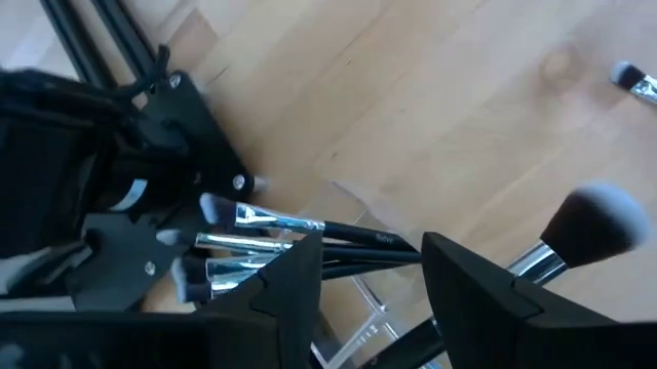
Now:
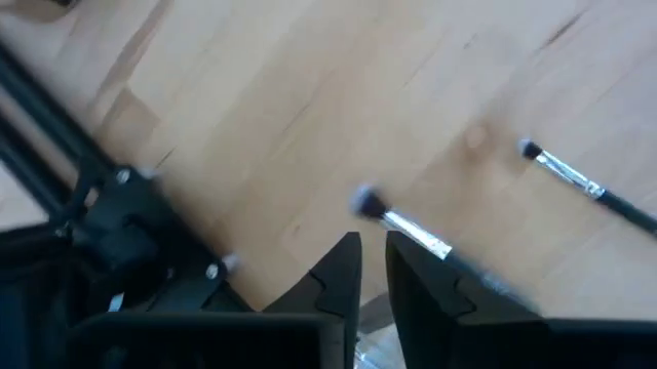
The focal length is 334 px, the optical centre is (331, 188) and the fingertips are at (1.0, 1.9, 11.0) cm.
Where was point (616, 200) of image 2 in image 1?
out of view
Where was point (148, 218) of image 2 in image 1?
[189, 127]
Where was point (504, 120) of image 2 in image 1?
[594, 46]
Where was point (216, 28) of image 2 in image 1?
out of view
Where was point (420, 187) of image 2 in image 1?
[480, 119]
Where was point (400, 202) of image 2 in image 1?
[454, 136]
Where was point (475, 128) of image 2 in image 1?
[557, 55]
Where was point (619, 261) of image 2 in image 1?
out of view
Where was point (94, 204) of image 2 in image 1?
[143, 108]
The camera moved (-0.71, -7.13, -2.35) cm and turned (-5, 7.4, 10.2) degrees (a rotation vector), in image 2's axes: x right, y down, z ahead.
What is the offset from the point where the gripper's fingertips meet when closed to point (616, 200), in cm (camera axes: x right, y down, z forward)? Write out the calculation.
In image 1: out of view, so can't triangulate
Depth ≈ 19.3 cm
Right of the camera ≈ 16.7 cm
Down from the camera ≈ 0.7 cm
From the fingertips = (right, down, depth) - fingertips = (16.7, 0.7, 19.3) - (1.0, 1.9, 11.0) = (15.7, -1.2, 8.3) cm
Is that point where the fingertips would close? no
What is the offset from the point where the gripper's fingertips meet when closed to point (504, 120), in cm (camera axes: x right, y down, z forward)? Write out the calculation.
In image 1: (594, 46)
Lens distortion: small
Without the rotation = (594, 46) rotated by (5, -7.4, -10.2) degrees = (511, -16)
Disparity in y = -16 - 120 = -136 px
Pixels from centre = -16 - 188 = -204 px
Depth = (focal length · move down - pixels from centre · move ahead) / disparity = (334 · (-7.13) - (-204) · (-2.35)) / (-136) = (-2381.42 - 479.4) / (-136) = -2860.82 / (-136) = 21.0 cm
Right of the camera = (x - centre x) · depth / focal length = (504 - 331) · 21.0 / 334 = 10.9 cm
Down from the camera = (y - centre y) · depth / focal length = (120 - 188) · 21.0 / 334 = -4.3 cm
From the fingertips = (right, down, depth) - fingertips = (10.9, -4.3, 21.0) - (1.0, 1.9, 11.0) = (9.9, -6.2, 10.0) cm
Is that point where the fingertips would close? no
